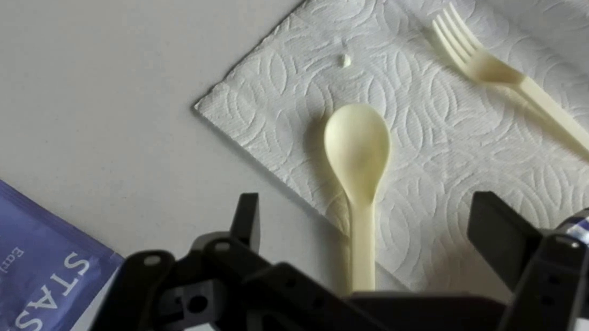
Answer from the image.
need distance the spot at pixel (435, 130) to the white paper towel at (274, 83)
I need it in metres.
0.095 metres
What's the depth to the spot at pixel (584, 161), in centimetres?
23.0 centimetres
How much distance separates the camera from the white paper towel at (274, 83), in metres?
0.218 metres
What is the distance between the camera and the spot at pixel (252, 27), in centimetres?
22.6 centimetres
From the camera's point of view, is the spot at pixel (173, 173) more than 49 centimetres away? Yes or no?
no
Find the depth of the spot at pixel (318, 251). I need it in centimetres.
19.8 centimetres
